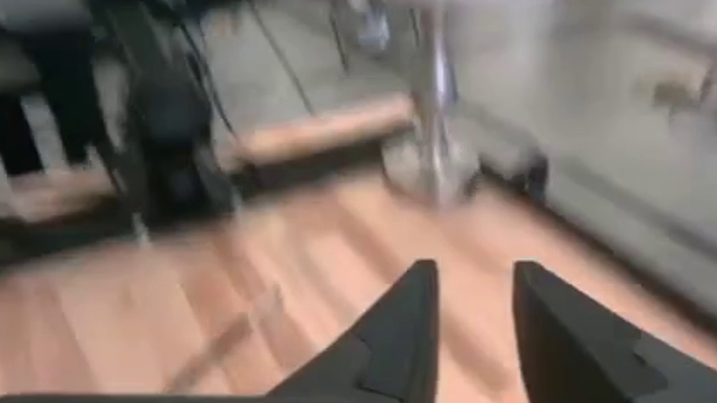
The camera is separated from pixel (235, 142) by 0.800 m.
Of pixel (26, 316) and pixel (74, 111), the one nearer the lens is pixel (26, 316).
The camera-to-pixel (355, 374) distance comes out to 0.064 m.
